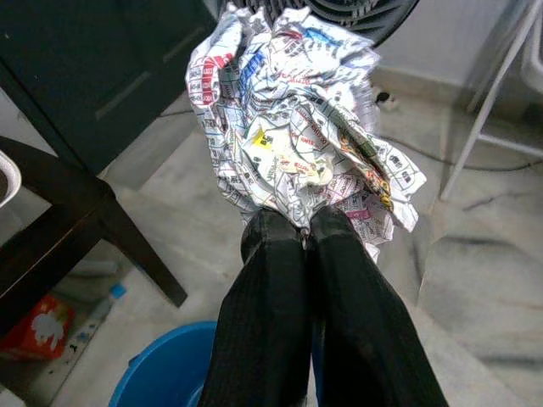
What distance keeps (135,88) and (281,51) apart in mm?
1070

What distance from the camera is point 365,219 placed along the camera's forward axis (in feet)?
0.338

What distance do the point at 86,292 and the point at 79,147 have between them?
1.307ft

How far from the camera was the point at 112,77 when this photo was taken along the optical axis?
0.973 metres

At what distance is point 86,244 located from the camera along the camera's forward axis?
49.7 cm

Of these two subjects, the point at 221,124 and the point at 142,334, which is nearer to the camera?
the point at 221,124

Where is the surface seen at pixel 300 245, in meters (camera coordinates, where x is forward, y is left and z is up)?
(0.077, -0.007, -0.010)

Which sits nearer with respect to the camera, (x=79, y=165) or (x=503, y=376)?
(x=503, y=376)

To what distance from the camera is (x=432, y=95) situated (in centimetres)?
107.4

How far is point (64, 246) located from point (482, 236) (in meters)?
0.867

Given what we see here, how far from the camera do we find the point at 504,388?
66.0 centimetres

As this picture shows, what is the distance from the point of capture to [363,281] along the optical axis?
0.064m

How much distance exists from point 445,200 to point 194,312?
2.231ft

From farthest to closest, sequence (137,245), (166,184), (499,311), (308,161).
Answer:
(166,184), (499,311), (137,245), (308,161)

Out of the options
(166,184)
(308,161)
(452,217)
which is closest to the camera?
(308,161)

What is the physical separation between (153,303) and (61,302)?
20.1 centimetres

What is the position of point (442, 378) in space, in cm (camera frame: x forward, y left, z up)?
(67.8, -33.8, -34.9)

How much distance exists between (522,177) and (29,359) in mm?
1254

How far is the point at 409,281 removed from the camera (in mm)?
791

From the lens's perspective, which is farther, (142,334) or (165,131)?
(165,131)

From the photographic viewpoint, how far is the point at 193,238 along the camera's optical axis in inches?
35.32

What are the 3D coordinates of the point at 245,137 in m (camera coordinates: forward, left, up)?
(0.100, 0.007, 0.018)

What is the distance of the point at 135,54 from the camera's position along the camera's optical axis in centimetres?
100.9
